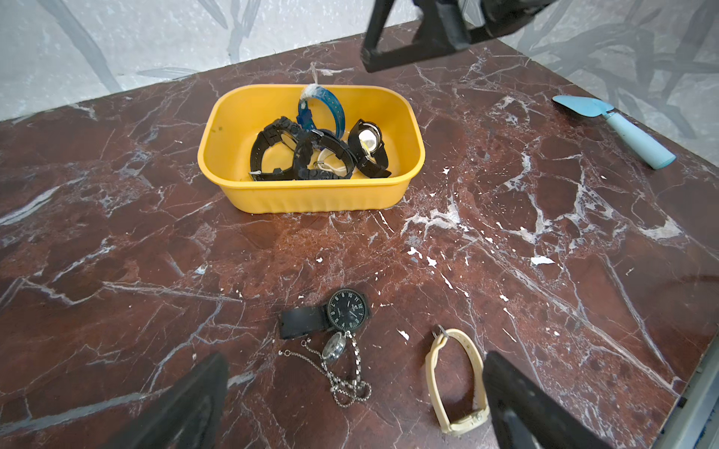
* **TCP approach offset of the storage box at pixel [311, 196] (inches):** 7.6
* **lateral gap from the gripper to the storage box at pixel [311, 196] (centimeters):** left: 5.0
